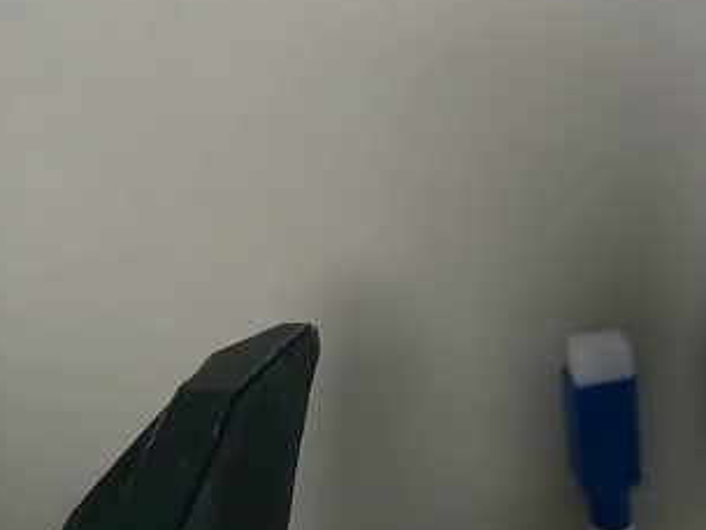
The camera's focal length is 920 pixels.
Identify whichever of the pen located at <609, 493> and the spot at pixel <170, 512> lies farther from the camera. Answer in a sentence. I'd go with the pen located at <609, 493>.
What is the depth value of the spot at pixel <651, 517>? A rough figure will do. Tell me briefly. Looks like 18 centimetres.
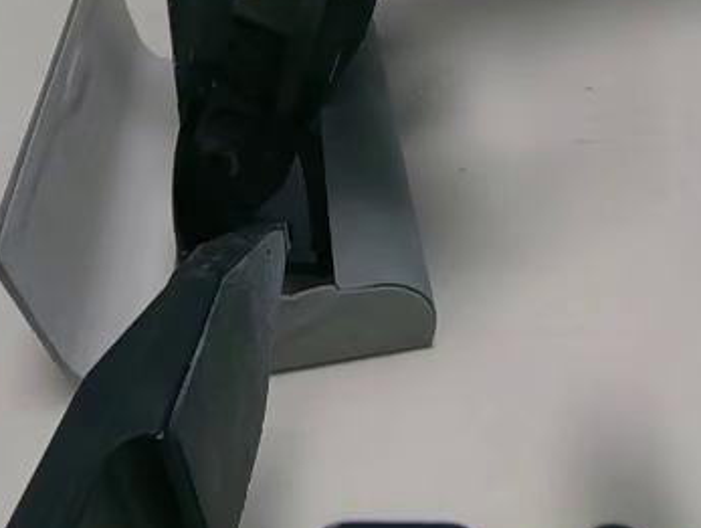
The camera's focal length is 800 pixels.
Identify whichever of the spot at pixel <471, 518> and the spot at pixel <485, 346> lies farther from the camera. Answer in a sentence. I'd go with the spot at pixel <485, 346>.
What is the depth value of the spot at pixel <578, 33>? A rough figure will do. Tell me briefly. Looks like 28 centimetres.
